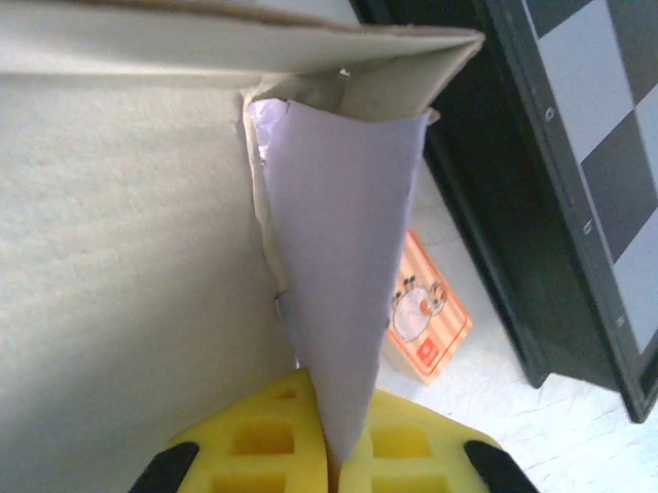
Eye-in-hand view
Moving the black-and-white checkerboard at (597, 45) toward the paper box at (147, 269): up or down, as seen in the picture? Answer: down
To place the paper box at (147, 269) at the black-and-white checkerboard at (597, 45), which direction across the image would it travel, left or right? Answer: right
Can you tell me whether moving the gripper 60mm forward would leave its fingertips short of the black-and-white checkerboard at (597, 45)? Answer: yes
